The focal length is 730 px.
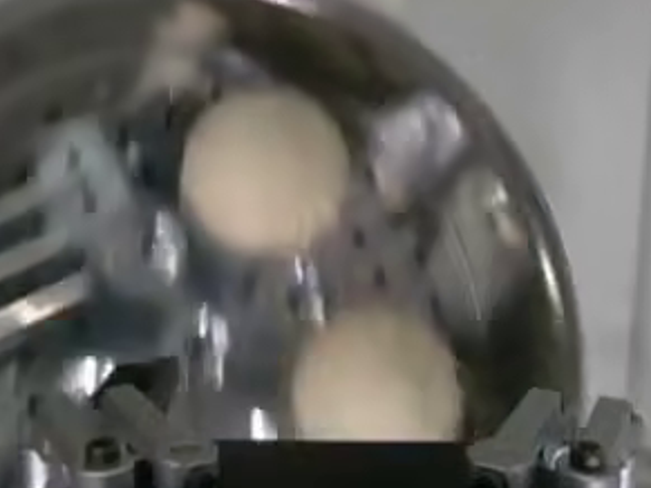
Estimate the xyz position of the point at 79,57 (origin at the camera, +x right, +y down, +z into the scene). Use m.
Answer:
(-0.111, -0.084, 0.318)

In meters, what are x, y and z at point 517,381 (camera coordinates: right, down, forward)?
(0.077, 0.055, 0.304)

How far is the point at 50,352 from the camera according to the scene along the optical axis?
0.313 metres

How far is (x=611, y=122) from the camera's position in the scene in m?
0.583

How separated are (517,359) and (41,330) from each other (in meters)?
0.201

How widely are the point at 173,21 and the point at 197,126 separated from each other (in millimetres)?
48

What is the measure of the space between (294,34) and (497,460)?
0.216 metres

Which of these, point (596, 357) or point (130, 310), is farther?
point (596, 357)

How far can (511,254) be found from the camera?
303 millimetres

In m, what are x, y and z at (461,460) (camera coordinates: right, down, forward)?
(0.029, 0.047, 0.164)

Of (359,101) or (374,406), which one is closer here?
(374,406)

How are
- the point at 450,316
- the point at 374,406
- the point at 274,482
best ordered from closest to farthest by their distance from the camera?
the point at 274,482 → the point at 374,406 → the point at 450,316

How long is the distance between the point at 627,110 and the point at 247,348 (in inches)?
16.02

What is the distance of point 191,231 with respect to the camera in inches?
13.09

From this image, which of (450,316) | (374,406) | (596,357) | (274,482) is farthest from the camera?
(596,357)

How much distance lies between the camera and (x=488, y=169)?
11.77 inches

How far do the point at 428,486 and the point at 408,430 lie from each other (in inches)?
5.77

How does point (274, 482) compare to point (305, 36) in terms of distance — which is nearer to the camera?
point (274, 482)

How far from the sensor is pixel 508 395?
12.04 inches

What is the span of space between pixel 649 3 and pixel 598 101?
11.0 centimetres

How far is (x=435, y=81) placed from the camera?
298mm

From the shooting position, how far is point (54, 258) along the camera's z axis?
1.050 ft

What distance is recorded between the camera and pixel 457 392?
310 millimetres
